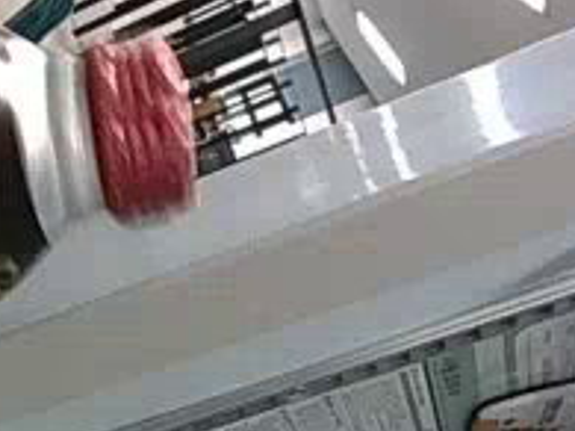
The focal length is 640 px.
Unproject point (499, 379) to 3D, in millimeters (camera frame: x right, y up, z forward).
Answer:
(91, -72, 308)

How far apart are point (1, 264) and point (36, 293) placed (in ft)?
0.334

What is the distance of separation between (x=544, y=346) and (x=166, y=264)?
0.172m

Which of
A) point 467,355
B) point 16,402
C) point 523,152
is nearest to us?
point 523,152

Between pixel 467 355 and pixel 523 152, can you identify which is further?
pixel 467 355

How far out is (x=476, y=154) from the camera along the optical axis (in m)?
0.209

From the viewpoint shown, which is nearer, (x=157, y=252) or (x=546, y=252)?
(x=157, y=252)

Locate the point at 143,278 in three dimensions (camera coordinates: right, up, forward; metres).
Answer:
(-0.048, -0.021, 0.209)

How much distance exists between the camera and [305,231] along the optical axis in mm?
210

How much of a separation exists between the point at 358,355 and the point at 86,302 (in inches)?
4.38

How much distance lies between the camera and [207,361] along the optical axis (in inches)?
9.71

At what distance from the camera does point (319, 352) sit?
0.260 metres

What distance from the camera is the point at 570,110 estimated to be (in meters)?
0.209

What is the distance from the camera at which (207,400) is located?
0.267 metres

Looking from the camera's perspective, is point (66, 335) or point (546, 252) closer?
point (66, 335)

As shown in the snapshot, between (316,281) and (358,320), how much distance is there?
0.031 meters

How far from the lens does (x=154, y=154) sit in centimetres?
12.4

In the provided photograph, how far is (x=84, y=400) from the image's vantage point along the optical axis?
0.245 metres

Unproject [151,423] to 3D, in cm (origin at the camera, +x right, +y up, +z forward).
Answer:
(-5.7, -8.8, 26.8)

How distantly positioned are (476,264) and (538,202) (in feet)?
0.101

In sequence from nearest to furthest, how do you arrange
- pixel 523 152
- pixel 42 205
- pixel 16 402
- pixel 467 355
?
pixel 42 205 → pixel 523 152 → pixel 16 402 → pixel 467 355

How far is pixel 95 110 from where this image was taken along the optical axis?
0.397 feet

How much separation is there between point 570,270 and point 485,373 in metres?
0.067
